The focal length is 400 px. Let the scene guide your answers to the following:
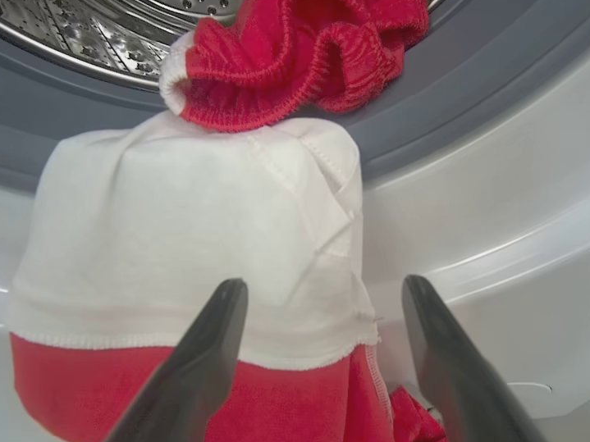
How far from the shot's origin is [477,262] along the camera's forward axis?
185mm

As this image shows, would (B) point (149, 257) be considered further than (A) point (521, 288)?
No

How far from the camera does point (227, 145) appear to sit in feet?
0.447

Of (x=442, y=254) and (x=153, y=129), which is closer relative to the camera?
(x=153, y=129)

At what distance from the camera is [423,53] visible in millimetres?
138

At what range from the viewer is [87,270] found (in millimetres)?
151

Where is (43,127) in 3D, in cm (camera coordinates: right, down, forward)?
(-10.4, -3.9, 17.0)

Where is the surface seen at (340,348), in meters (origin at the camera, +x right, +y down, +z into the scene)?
(0.018, 0.050, 0.154)

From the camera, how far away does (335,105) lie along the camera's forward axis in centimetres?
14.6

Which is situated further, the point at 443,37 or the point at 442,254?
the point at 442,254

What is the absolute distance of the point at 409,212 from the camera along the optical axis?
0.577 feet

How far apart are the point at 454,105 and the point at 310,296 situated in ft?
0.278

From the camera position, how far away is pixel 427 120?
14.2cm

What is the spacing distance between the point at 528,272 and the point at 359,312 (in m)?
0.096

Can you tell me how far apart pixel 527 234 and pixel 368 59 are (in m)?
0.106

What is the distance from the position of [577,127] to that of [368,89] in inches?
3.21

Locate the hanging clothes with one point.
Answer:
(192, 225)

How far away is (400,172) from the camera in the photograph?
6.34 inches
